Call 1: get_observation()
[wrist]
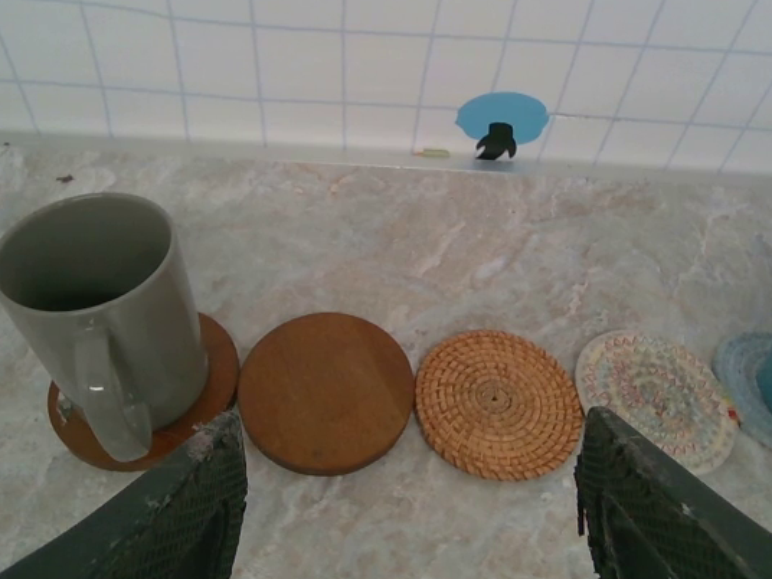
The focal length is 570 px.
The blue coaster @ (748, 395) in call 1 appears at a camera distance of 377 mm.
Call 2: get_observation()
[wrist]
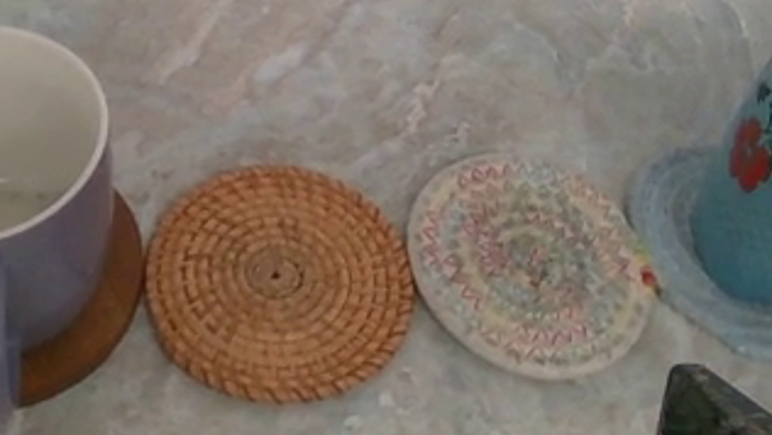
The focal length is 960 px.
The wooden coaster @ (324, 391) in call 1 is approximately 106 mm in width.
